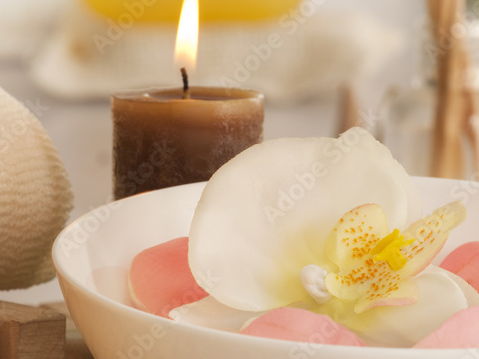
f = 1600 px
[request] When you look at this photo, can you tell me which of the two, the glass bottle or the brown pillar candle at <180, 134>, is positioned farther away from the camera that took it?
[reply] glass bottle
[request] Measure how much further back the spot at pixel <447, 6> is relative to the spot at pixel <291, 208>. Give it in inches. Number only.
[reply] 8.6
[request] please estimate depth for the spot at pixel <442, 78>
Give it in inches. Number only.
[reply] 28.7
